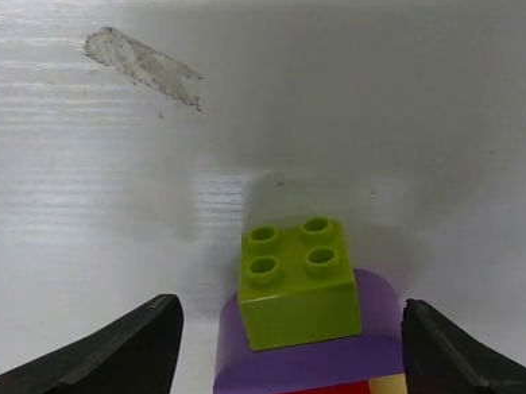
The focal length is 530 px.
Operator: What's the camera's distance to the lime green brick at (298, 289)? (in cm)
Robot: roughly 14.1 cm
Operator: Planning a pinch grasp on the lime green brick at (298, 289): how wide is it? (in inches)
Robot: roughly 1.2 in
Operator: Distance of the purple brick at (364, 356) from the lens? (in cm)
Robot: roughly 15.2 cm
